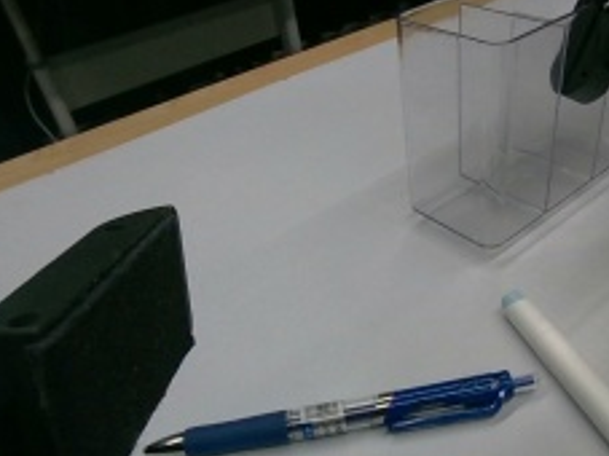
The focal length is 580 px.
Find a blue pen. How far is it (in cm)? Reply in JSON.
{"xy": [460, 401], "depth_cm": 22.2}
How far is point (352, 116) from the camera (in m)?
0.44
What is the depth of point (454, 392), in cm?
22.2
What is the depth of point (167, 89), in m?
2.06
